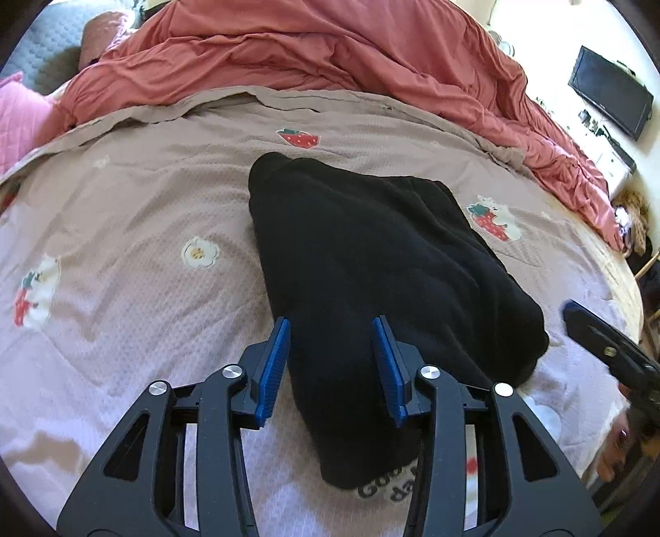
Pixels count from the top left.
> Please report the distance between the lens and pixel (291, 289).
0.142 meters.
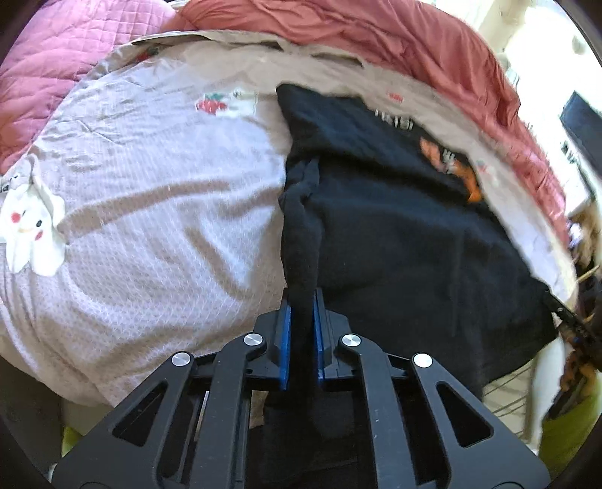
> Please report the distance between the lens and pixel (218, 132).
0.228 meters.
